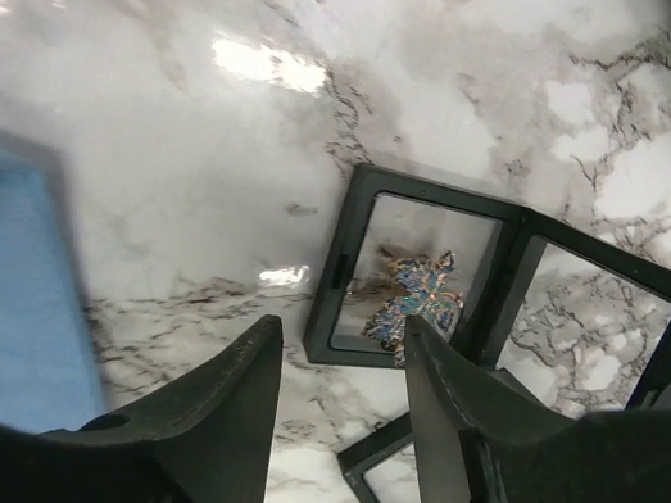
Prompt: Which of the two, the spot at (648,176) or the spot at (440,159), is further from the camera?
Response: spot at (648,176)

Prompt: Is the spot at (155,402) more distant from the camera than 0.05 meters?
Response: yes

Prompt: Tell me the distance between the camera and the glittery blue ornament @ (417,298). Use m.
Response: 0.179

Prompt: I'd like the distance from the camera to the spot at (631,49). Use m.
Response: 0.178

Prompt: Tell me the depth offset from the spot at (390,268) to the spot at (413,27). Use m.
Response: -0.028

